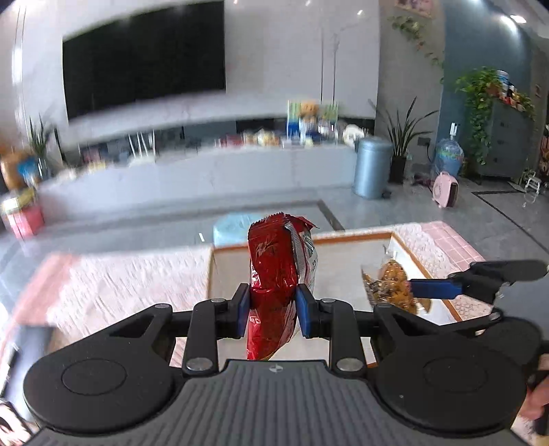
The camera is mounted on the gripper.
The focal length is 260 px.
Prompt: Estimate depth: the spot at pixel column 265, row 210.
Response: About 1.51 metres

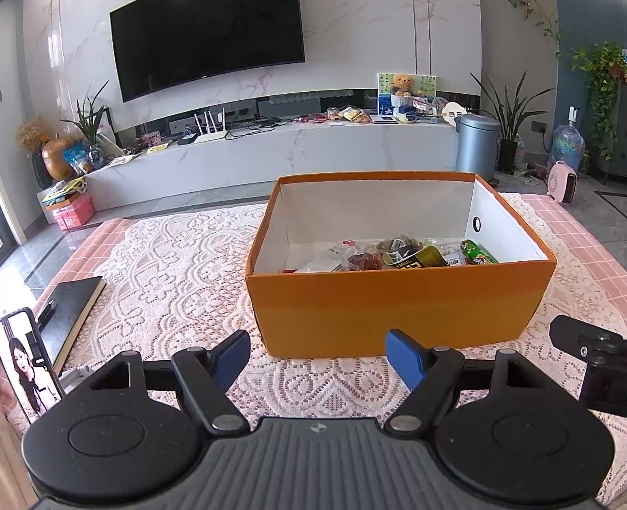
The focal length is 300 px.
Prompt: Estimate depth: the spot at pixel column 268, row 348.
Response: About 0.29 metres

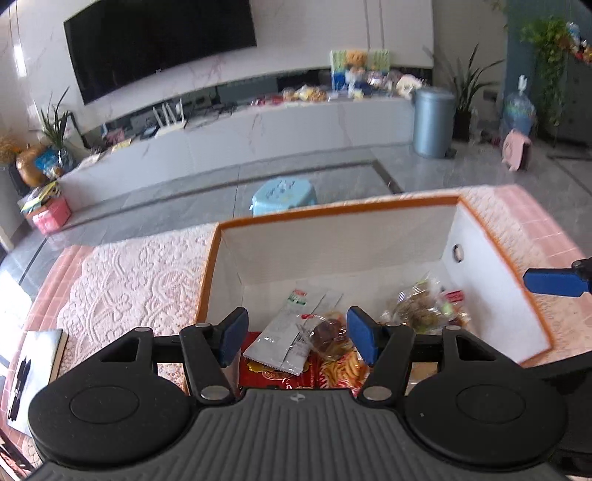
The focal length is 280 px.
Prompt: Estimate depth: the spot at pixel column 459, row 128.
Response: About 1.50 metres

